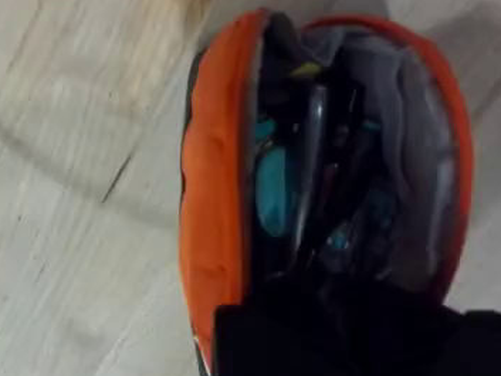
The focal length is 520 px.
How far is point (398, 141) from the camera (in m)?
0.206
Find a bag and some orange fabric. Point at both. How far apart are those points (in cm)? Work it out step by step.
Bag: pixel (328, 138), depth ~ 22.0 cm
Orange fabric: pixel (212, 229), depth ~ 18.1 cm
Offset in the image plane ~ 6.4 cm
Depth offset = 22.0 - 18.1 = 3.9 cm
Total distance = sqrt(offset in the image plane**2 + depth offset**2) = sqrt(6.4**2 + 3.9**2) = 7.5 cm
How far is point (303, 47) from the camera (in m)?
0.207
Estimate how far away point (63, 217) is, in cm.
27.1
